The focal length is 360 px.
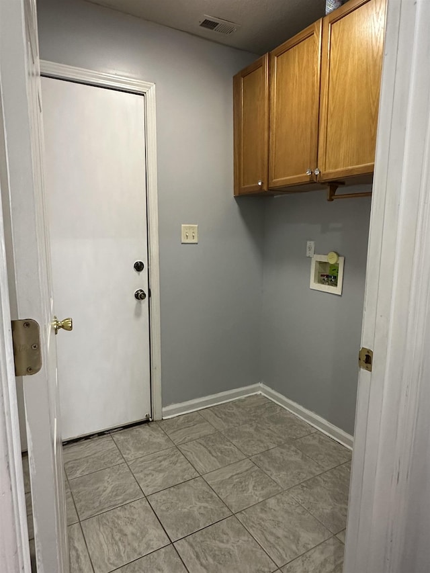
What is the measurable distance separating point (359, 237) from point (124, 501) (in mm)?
1852

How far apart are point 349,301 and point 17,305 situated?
6.19 feet

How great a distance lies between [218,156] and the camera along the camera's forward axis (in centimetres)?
244

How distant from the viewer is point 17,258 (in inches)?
23.8

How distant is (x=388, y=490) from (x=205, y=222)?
186cm

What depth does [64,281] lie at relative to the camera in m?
2.06

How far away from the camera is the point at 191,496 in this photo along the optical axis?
178 centimetres

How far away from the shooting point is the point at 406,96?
0.81 meters

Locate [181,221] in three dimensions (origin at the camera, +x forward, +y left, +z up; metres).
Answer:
(2.36, 0.22, 0.43)

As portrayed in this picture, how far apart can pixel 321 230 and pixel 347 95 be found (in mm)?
796

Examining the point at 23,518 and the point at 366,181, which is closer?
the point at 23,518

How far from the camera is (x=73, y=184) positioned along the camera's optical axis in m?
2.01

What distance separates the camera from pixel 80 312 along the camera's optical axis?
6.99ft

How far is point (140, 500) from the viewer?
1747mm

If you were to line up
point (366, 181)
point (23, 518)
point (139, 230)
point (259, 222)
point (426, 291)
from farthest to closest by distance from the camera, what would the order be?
point (259, 222), point (139, 230), point (366, 181), point (426, 291), point (23, 518)

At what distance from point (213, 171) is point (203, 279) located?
741 millimetres

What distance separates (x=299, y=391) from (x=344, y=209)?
1282 mm

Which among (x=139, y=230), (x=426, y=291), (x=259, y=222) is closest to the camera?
(x=426, y=291)

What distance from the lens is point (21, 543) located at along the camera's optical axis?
566 mm

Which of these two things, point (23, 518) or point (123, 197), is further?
point (123, 197)

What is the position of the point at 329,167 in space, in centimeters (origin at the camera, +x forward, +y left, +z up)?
(180, -58, 60)

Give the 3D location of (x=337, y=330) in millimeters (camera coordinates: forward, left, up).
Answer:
(2209, -761, -275)

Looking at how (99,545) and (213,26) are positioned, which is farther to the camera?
(213,26)
